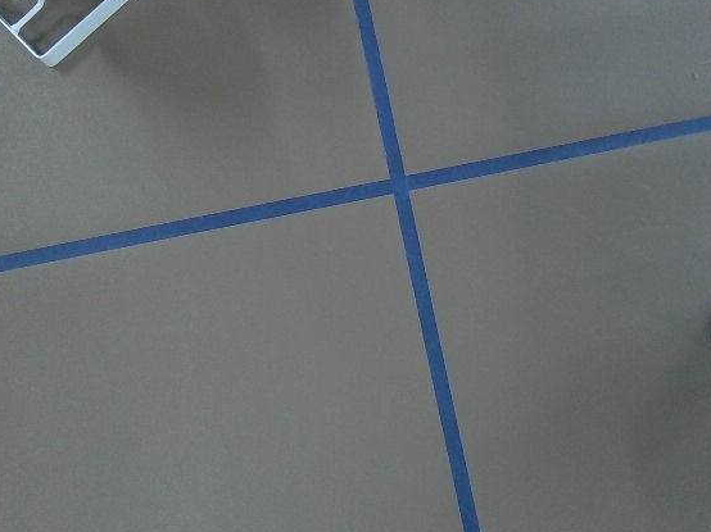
Input: Tell me the distance from the viewpoint to the spot at (707, 296).
A) 9.1in
B) 14.8in
Output: B) 14.8in
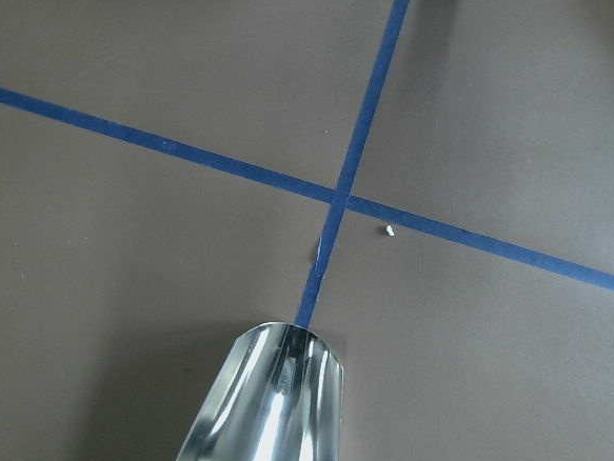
Input: Tell me the distance from the viewpoint to the spot at (331, 264).
A) 8.7in
B) 12.8in
Output: B) 12.8in
